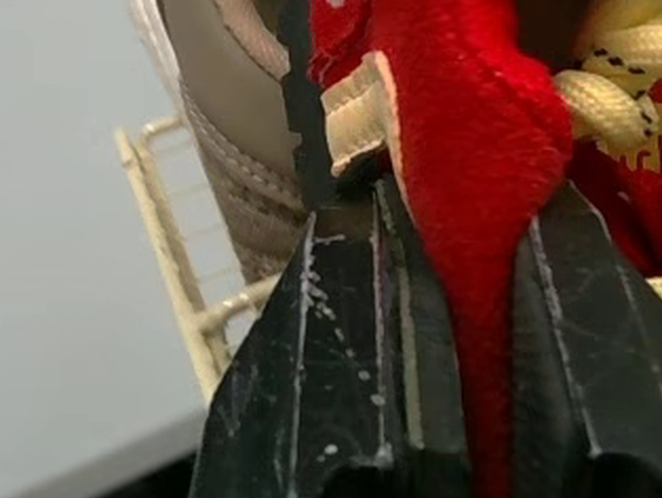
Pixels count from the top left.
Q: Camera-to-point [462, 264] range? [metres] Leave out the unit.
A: 0.073
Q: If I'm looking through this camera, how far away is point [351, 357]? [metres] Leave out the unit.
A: 0.063
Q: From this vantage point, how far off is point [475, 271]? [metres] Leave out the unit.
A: 0.072
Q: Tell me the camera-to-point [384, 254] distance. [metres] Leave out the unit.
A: 0.072
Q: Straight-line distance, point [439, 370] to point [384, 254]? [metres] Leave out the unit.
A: 0.012
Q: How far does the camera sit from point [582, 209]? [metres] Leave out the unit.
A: 0.073
